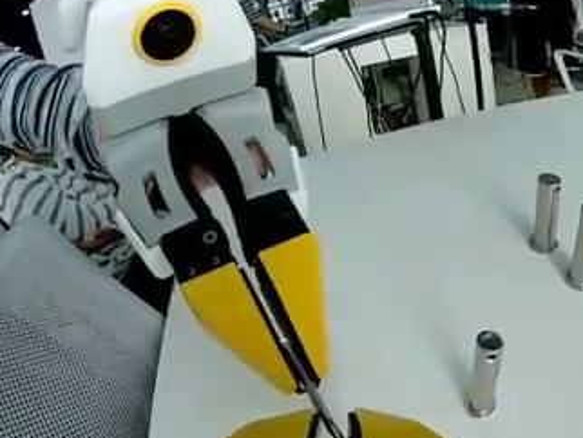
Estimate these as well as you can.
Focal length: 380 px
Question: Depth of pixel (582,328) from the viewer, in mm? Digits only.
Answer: 195

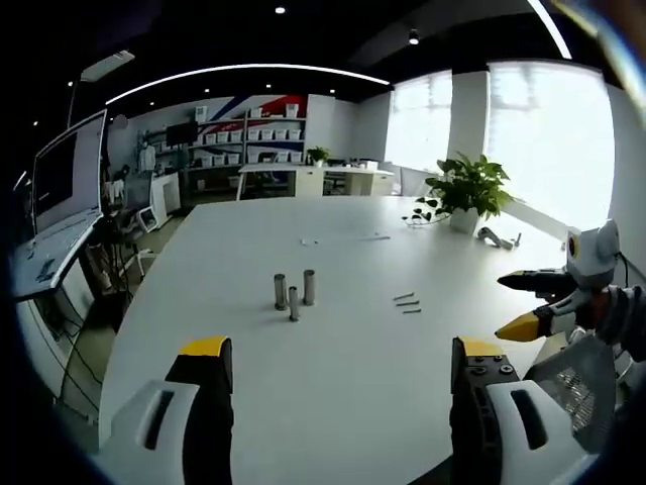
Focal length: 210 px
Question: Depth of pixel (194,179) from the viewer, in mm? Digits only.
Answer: 4342

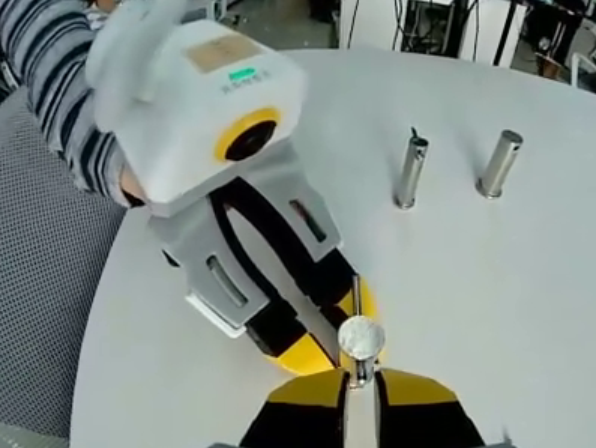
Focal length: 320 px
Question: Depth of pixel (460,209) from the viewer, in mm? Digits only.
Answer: 244

